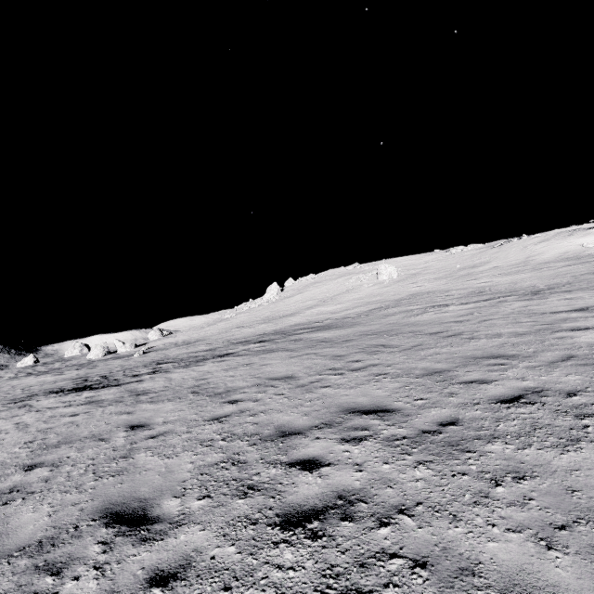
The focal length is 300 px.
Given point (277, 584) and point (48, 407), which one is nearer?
point (277, 584)

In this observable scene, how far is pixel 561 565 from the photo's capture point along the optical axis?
87.4 inches

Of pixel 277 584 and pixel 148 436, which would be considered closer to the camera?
pixel 277 584

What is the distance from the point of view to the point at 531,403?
190 inches

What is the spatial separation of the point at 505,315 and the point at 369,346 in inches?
241

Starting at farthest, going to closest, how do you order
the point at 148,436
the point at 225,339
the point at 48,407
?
the point at 225,339
the point at 48,407
the point at 148,436

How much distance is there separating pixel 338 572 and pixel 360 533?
1.47ft

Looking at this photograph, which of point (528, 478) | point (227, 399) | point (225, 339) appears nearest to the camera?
point (528, 478)

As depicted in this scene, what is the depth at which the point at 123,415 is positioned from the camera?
8516 mm

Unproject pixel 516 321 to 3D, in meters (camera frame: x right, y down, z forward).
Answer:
(8.07, 0.90, 10.92)

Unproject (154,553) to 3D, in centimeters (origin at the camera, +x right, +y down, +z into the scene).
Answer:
(-148, 266, 308)

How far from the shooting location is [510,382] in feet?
18.9

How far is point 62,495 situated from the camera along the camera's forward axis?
4625mm

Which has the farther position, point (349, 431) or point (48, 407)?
point (48, 407)

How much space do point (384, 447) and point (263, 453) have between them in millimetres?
1908

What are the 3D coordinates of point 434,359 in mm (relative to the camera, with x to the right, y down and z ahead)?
(3854, 1752, 8305)

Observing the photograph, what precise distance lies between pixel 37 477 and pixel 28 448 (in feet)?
8.05

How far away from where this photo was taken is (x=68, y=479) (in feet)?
16.8

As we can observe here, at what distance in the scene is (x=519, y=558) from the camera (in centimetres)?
233

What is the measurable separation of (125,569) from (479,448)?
422 cm

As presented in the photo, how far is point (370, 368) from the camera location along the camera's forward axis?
8.66m

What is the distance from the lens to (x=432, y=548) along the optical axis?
2.55 meters

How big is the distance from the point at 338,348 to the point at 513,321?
21.6ft
